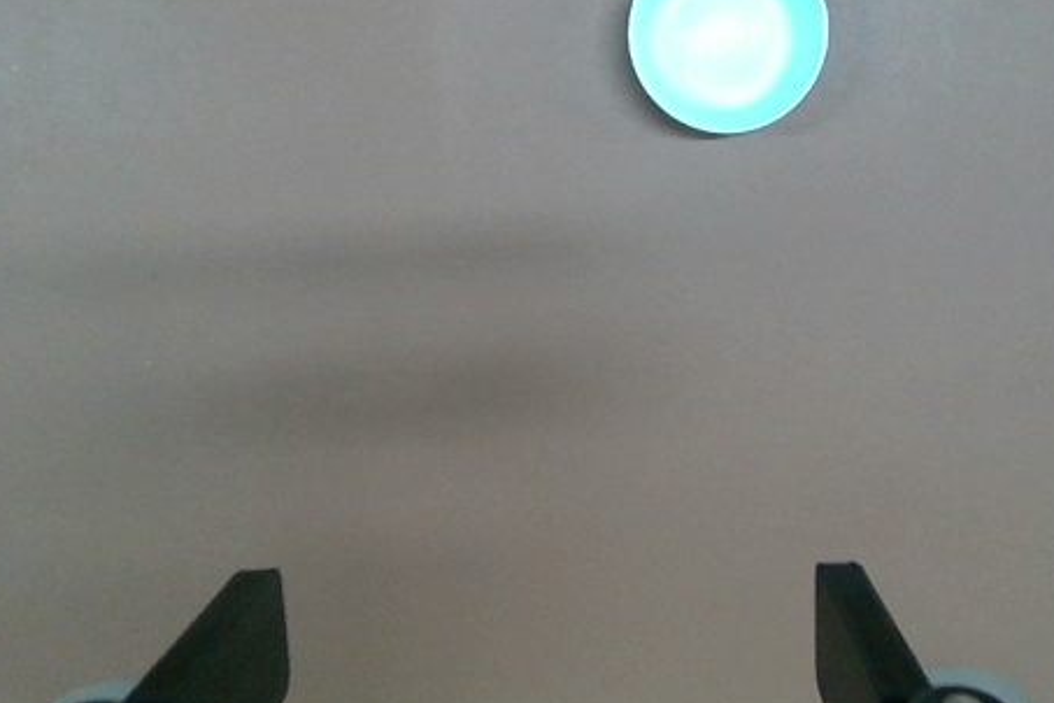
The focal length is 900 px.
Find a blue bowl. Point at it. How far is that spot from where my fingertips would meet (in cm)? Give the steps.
Where the fingertips would meet: pixel (551, 580), depth ≈ 16.4 cm
Blue bowl: pixel (729, 31), depth ≈ 57.7 cm
Forward = object depth − fingertip depth = 57.7 − 16.4 = 41.3 cm
Right of the fingertips ≈ 8.7 cm
Down from the fingertips ≈ -20.1 cm
Distance = √(forward² + right² + down²) = √(41.3² + 8.7² + (-20.1)²) = 46.7 cm
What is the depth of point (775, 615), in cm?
64.2
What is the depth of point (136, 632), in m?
0.655
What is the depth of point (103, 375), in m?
0.625
